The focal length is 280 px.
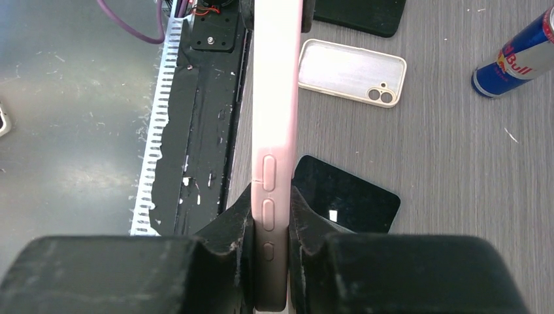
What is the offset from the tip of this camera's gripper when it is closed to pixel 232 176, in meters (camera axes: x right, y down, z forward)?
(-0.063, 0.010, 0.261)

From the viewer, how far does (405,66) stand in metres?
0.399

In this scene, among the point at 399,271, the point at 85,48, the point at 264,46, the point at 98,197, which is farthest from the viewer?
the point at 85,48

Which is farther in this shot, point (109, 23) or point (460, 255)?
point (109, 23)

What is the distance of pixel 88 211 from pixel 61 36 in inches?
12.01

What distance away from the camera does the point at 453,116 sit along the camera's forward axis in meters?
0.387

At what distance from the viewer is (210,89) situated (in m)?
0.433

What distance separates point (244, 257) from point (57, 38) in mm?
595

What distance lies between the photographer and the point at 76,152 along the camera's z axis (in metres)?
0.441

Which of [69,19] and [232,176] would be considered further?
[69,19]

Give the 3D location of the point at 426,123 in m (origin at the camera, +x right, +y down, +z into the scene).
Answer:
(0.205, -0.048, 0.390)

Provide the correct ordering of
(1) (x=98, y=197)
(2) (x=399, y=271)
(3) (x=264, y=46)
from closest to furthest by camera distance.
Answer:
(2) (x=399, y=271)
(3) (x=264, y=46)
(1) (x=98, y=197)

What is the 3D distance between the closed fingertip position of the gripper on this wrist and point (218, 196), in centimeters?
27.5

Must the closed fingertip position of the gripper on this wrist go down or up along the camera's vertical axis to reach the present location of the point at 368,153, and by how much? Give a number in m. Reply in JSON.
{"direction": "up", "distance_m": 0.023}

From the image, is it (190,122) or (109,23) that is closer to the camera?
(190,122)

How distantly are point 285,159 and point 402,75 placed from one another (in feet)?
1.237

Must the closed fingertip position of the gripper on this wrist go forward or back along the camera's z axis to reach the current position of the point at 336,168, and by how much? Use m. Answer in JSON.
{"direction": "forward", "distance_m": 0.238}

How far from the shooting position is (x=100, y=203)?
0.424 metres

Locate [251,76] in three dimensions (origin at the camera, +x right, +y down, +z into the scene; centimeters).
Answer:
(-4.1, -12.4, 43.2)

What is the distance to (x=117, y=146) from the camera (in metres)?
0.435

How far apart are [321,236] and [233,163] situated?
1.126ft

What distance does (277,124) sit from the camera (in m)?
0.081

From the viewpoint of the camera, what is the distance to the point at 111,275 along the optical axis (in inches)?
1.23

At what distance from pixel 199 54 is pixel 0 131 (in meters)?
0.343

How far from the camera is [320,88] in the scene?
0.408 meters

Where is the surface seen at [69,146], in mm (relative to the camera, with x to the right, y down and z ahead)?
(-332, -18, 444)

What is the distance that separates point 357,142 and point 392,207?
0.099m
